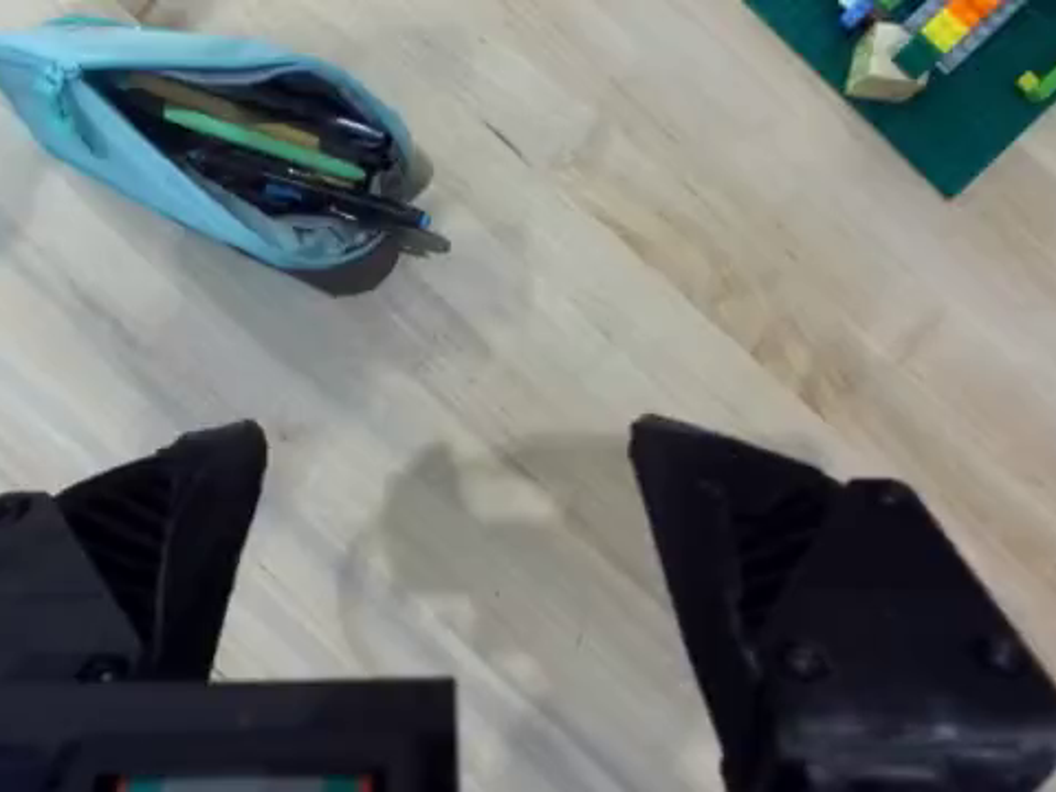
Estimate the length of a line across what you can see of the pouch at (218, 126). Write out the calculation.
Real size ≈ 9.5 cm
Opposite edges: (174, 220), (259, 42)
Size in pixels = √((259 - 174)² + (220 - 42)²) = 197 px
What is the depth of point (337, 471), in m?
0.46
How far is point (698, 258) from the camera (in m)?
0.45
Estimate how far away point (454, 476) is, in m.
0.45
